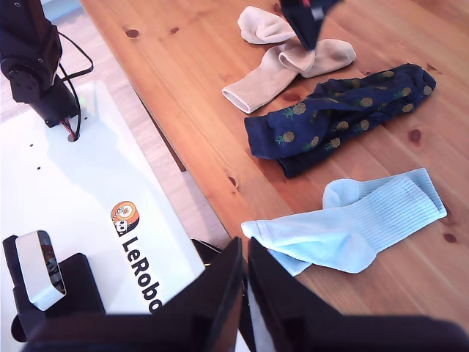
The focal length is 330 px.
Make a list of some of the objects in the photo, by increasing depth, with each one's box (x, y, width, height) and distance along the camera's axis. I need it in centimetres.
1. white camera: [15, 230, 51, 81]; 30.1 cm
2. light blue sock: [242, 175, 204, 100]; 37.8 cm
3. light blue sock: [322, 168, 124, 49]; 41.8 cm
4. beige sock: [222, 40, 134, 74]; 54.8 cm
5. beige sock: [237, 6, 59, 38]; 58.9 cm

